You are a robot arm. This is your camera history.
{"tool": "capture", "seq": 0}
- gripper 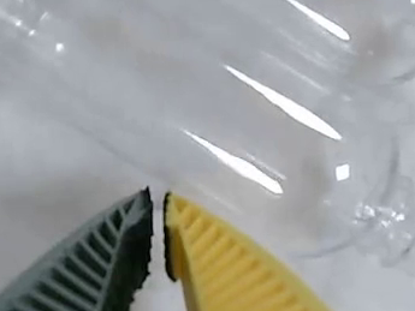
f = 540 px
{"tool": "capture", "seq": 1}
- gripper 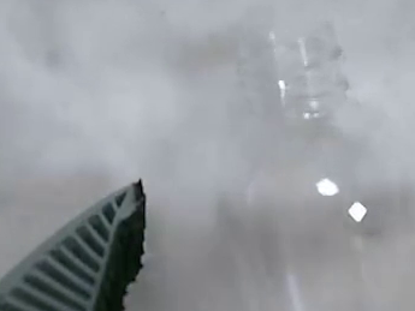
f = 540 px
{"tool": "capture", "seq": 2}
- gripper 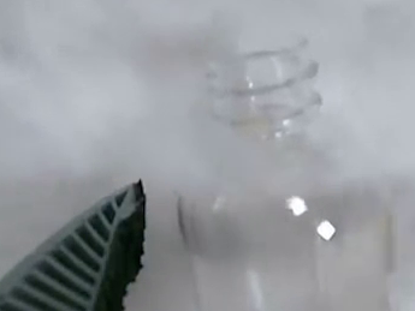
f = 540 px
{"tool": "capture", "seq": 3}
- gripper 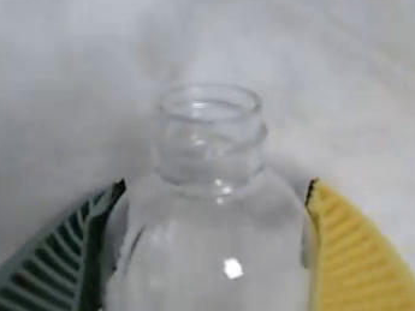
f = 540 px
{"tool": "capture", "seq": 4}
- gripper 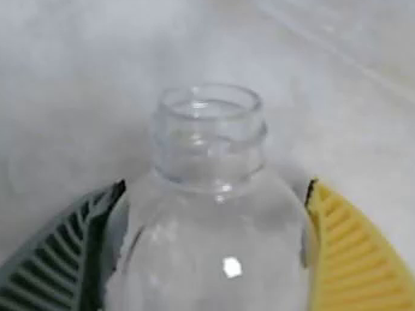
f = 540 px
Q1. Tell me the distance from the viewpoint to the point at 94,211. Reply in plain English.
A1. The estimated depth of the point at 94,211 from the camera is 14.2cm.

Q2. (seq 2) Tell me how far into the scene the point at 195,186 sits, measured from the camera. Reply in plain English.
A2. The point at 195,186 lies at roughly 13.8cm from the camera.

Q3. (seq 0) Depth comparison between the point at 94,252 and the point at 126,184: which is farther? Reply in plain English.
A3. As for the point at 94,252 and the point at 126,184, the farther away is the point at 126,184.

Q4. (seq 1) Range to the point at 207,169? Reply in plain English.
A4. Seen from the camera, the point at 207,169 lies at a depth of 14.0cm.

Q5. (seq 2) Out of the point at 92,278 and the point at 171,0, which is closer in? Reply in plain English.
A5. Measured from the camera, the closer of the point at 92,278 and the point at 171,0 is the point at 92,278.

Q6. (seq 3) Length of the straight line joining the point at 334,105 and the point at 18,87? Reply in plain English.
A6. distance from the point at 334,105 to the point at 18,87 is roughly 7.3cm

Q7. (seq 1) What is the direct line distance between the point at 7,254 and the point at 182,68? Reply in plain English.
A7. In the real scene, the point at 7,254 and the point at 182,68 are separated by 7.4cm, point to point.

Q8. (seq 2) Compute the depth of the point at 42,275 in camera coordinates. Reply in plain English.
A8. From where the picture was taken, the point at 42,275 is about 9.8cm away.

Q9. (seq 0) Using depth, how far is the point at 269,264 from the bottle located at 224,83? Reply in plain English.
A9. From the point at 269,264 to the bottle located at 224,83 it is 7.1cm.

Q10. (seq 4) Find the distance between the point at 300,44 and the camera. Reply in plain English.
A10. From where the picture was taken, the point at 300,44 is about 12.1cm away.

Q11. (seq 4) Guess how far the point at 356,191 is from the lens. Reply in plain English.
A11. Relative to the camera, the point at 356,191 sits at a depth of 13.6cm.

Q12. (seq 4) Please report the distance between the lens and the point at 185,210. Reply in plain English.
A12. Relative to the camera, the point at 185,210 sits at a depth of 13.7cm.

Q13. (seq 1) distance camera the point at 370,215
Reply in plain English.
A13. The estimated depth of the point at 370,215 from the camera is 14.1cm.

